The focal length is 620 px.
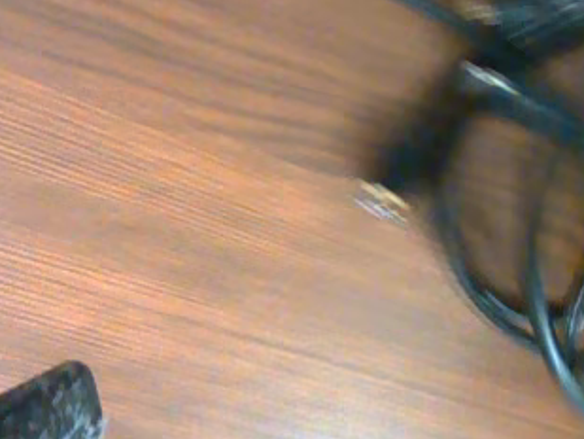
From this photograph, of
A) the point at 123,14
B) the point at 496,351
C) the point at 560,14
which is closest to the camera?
the point at 123,14

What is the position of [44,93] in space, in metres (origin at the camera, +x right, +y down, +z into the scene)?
(-0.074, -0.039, 0.201)

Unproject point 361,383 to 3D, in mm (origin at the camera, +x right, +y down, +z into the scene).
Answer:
(27, 61, 234)

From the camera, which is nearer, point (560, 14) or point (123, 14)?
point (123, 14)

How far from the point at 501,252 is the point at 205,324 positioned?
115 millimetres

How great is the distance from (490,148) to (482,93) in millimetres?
21

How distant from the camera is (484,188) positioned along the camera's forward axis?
0.758ft

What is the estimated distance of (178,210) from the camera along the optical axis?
21.3 cm

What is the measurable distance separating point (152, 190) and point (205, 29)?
0.055 meters

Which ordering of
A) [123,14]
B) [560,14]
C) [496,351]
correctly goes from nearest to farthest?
[123,14] → [560,14] → [496,351]

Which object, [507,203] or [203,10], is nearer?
[203,10]

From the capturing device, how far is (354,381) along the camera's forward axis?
0.765ft

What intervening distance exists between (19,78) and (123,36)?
32 millimetres

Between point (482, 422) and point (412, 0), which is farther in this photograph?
point (482, 422)

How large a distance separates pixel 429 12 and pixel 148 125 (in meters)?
0.106

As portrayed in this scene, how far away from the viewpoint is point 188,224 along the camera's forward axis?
0.702 ft

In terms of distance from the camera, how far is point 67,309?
212mm

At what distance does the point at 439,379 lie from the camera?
24.0cm

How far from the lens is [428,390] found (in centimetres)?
23.9

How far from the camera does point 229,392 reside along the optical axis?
0.225m

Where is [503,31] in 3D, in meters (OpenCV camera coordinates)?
(0.080, -0.072, 0.222)

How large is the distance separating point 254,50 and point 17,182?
0.083 metres

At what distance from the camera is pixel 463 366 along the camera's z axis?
241 millimetres
